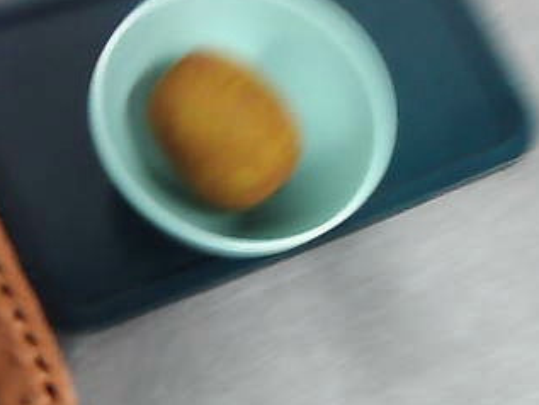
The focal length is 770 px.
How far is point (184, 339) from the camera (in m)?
0.347
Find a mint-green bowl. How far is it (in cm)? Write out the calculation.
Position in the image: (266, 19)
Endpoints: (137, 7), (347, 217)
Size in pixels = √((347 − 137)² + (217 − 7)²) = 297 px
True size ≈ 12.4 cm
Distance = focal length × true size / size in pixels = 770 × 12.4 / 297 = 32.1 cm
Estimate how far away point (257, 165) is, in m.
0.328
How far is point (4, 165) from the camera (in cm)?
34.9
